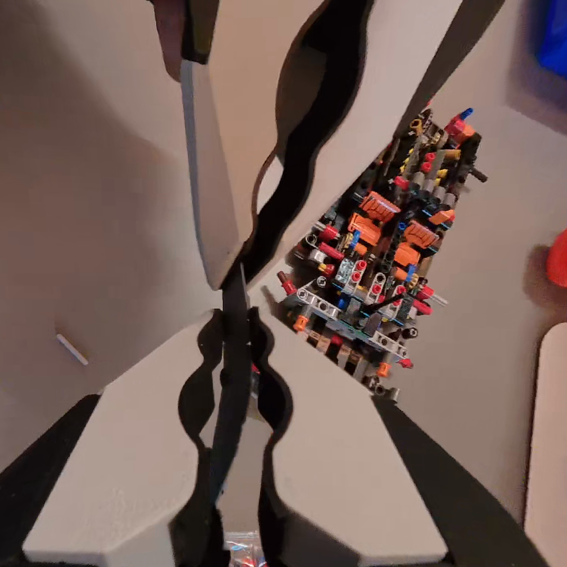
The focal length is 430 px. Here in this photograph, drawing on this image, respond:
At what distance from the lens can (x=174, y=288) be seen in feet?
0.887

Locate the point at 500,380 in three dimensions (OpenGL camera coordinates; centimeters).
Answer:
(16.6, -7.9, -34.4)

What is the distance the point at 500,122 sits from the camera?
40.0cm

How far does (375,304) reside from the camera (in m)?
0.268

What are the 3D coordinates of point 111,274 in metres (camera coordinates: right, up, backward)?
(-0.108, 0.004, -0.258)

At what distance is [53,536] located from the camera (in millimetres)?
56

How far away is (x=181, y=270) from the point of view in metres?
0.274

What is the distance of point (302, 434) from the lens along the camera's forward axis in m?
0.081

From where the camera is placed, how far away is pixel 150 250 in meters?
0.271

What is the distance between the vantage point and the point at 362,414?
8.8 centimetres

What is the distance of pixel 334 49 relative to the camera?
0.428 feet
